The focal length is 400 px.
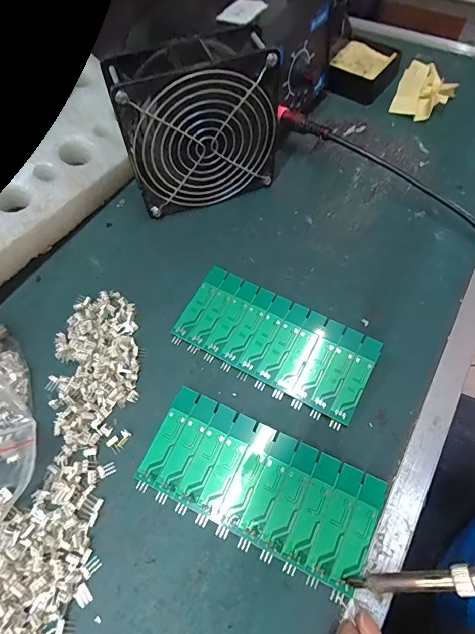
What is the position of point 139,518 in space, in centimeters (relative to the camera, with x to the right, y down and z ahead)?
(-5.9, 12.2, 23.8)

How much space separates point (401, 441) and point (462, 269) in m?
0.155

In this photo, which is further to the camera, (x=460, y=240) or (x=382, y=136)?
(x=382, y=136)

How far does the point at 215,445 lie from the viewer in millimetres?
248

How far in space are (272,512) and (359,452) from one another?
68 millimetres

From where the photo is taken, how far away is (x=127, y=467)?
9.96 inches

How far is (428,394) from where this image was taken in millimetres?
268

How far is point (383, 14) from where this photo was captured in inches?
25.80

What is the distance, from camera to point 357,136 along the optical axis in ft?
1.314

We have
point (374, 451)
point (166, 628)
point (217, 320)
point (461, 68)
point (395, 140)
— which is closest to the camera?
point (166, 628)

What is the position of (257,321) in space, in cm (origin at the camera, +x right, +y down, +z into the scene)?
(1.5, 0.4, 29.0)

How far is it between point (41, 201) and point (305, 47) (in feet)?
0.877

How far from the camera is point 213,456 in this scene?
246 mm

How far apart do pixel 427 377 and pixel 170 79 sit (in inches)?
10.43

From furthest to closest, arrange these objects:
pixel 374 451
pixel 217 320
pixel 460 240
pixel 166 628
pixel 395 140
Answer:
1. pixel 395 140
2. pixel 460 240
3. pixel 217 320
4. pixel 374 451
5. pixel 166 628

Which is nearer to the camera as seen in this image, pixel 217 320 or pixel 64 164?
pixel 217 320

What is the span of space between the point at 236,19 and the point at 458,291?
0.298m

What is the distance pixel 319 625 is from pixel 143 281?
25.3cm

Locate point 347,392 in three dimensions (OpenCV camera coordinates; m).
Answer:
(0.074, 0.050, 0.264)

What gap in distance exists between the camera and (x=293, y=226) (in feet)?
1.129

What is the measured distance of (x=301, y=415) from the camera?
26.4 centimetres

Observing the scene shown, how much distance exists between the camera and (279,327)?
0.942ft
